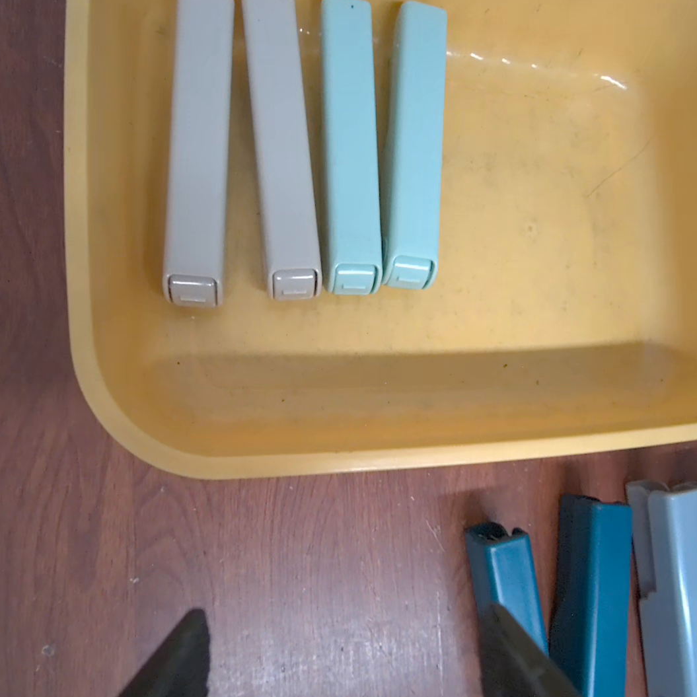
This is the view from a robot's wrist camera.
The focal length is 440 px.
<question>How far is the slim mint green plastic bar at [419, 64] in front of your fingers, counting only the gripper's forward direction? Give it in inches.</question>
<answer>Around 8.6 inches forward.</answer>
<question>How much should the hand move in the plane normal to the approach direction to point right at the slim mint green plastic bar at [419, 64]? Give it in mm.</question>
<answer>It's 36 millimetres right and 114 millimetres up in the gripper's frame.</answer>
